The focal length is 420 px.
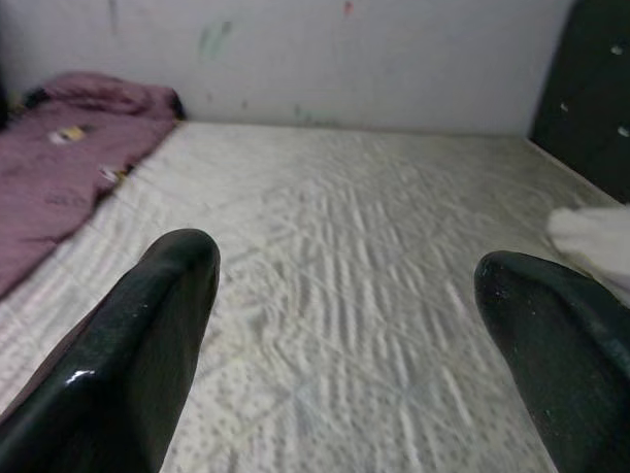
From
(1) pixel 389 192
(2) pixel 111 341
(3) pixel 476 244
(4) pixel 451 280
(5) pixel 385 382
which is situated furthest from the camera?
(1) pixel 389 192

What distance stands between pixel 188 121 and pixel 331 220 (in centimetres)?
79.1

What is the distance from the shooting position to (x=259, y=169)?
3.670 ft

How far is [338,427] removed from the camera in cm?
49.1

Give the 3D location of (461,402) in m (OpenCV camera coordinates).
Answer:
(0.187, 0.212, 0.529)

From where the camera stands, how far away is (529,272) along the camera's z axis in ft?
0.266

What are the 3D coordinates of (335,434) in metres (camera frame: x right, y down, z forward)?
(0.024, 0.230, 0.483)

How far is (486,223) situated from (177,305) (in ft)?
3.158

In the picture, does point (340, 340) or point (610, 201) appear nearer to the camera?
point (340, 340)

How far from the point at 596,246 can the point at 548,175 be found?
524 mm

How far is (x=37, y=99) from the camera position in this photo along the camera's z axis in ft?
4.382

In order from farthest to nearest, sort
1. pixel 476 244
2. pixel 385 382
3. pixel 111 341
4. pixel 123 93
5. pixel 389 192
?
1. pixel 123 93
2. pixel 389 192
3. pixel 476 244
4. pixel 385 382
5. pixel 111 341

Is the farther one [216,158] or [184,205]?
[216,158]

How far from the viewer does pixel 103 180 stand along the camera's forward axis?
957mm

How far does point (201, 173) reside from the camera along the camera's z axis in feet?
3.539

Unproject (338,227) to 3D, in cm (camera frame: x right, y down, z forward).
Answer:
(5.0, -1.9, 88.6)

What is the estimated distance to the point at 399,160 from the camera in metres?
1.245

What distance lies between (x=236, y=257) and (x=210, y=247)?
0.688 meters

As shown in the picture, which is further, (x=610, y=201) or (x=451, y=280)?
(x=610, y=201)

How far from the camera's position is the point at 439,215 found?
37.71 inches

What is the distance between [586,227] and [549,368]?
88.1cm

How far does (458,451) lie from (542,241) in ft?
1.917

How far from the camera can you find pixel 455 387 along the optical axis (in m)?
0.548
